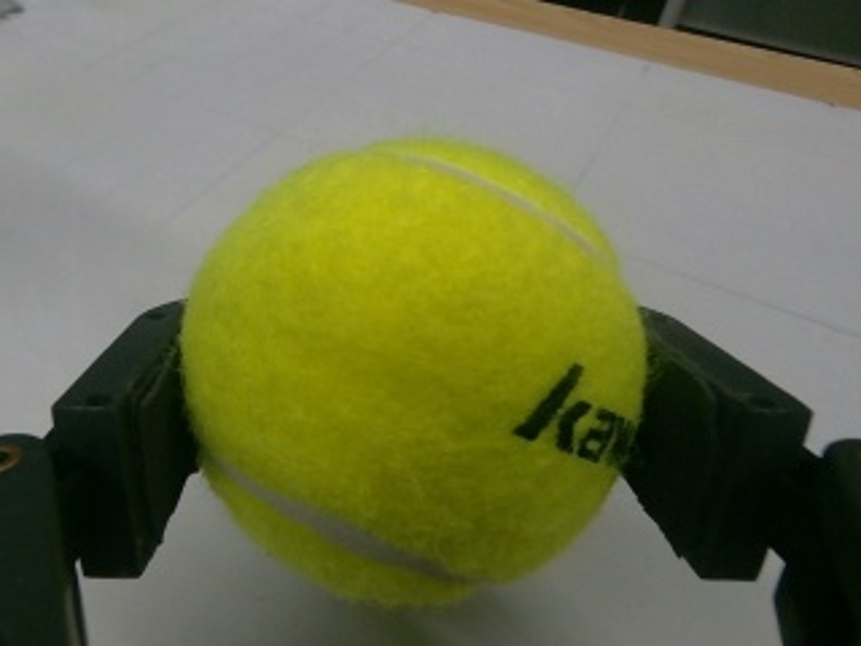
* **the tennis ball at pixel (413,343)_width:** 4.9 centimeters
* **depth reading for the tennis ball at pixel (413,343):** 5.0 centimeters
